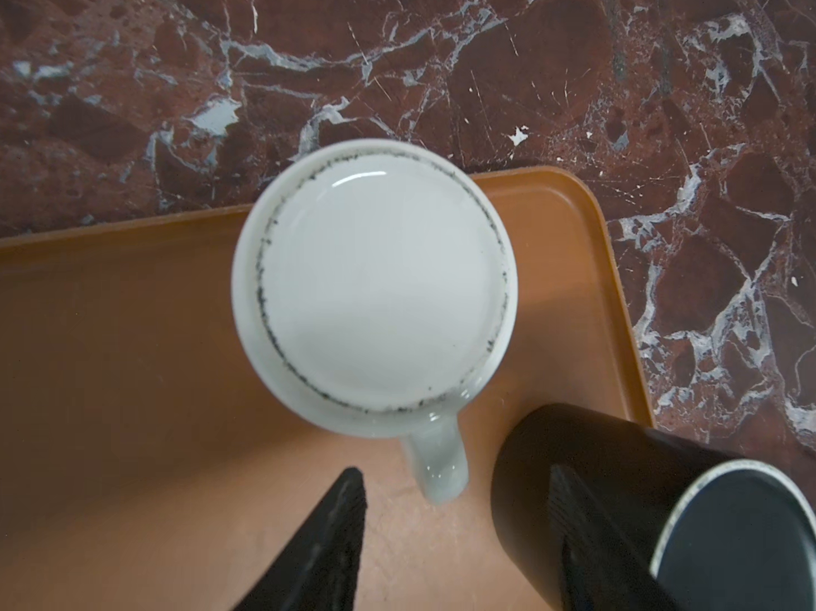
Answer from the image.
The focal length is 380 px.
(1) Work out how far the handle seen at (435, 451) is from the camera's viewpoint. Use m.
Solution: about 0.115 m
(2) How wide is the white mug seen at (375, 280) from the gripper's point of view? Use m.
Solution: about 0.079 m
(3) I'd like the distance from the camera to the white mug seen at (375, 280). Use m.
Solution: about 0.105 m
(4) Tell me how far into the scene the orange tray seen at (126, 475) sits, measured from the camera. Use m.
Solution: about 0.145 m
